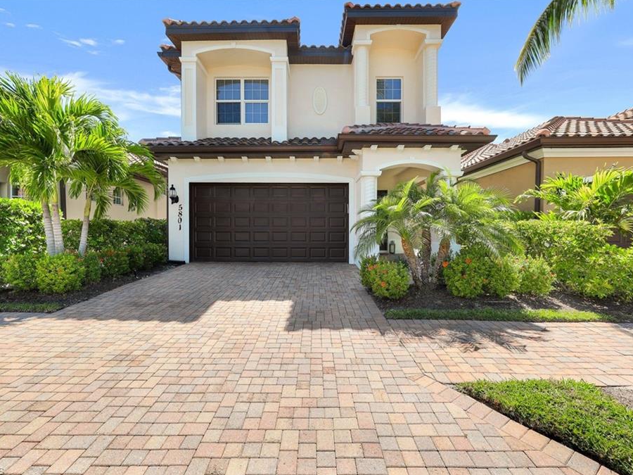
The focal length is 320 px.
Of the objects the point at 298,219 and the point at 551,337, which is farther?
the point at 298,219

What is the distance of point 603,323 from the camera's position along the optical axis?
17.1 feet

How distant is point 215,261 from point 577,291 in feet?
33.1

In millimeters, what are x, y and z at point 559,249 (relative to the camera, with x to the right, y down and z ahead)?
(4975, 244, 6503)

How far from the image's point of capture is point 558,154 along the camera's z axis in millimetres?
9577

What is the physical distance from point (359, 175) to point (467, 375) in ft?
23.7

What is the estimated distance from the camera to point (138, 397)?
3030mm

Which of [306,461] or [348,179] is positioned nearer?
[306,461]

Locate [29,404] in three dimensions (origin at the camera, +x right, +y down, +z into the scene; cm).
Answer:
(-267, 155, 292)

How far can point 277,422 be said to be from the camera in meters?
2.69

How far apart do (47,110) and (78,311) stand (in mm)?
3979

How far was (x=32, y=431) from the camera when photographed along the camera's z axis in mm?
2563

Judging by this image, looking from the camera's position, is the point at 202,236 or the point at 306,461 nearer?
the point at 306,461

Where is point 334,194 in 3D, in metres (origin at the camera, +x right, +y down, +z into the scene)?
(0.63, -1.52, 11.16)

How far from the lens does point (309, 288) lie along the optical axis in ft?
24.4

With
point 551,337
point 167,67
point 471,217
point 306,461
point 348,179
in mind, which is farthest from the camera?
point 167,67

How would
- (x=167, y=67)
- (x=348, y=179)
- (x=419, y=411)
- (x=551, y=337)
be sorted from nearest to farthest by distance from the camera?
(x=419, y=411), (x=551, y=337), (x=348, y=179), (x=167, y=67)

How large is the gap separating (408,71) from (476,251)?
29.5 ft

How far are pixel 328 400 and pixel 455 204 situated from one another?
456 centimetres

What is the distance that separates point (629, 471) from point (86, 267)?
29.1ft

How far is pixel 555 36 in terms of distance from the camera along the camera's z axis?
321 inches

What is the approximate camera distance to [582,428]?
2.51 meters

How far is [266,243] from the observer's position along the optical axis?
441 inches
